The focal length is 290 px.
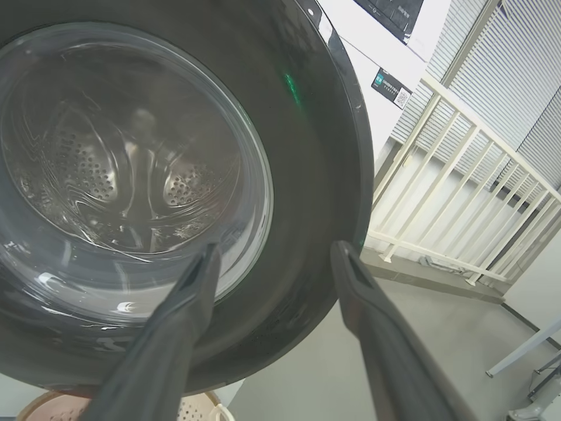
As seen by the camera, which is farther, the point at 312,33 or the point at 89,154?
the point at 89,154

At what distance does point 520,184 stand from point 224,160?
217.2 cm

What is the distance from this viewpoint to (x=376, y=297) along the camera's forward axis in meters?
0.075

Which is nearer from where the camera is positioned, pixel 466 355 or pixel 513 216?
pixel 466 355

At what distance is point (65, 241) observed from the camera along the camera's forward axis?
341 millimetres

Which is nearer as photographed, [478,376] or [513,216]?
[478,376]

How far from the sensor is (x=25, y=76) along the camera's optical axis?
24.6 centimetres

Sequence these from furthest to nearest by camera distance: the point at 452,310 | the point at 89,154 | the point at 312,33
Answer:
the point at 452,310 > the point at 89,154 > the point at 312,33

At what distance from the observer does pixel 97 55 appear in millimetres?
251

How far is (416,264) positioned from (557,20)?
1.581 m

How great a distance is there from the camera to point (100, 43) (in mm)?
241

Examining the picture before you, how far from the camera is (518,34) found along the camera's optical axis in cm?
136.9

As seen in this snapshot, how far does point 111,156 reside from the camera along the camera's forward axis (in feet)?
1.065

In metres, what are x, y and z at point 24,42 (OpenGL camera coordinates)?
(-0.215, 0.141, -0.219)

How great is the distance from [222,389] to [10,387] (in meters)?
0.330

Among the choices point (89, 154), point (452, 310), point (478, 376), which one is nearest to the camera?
point (89, 154)

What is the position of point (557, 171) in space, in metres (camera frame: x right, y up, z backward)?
(1.965, 0.279, -1.965)

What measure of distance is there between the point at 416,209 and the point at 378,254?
0.375m

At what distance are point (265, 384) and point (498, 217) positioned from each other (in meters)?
1.998

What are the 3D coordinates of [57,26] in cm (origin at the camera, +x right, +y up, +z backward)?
(-18.3, 15.2, -21.8)

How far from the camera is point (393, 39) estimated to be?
1.138 ft

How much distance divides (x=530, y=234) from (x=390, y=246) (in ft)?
3.802

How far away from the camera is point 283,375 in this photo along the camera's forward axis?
0.768 metres
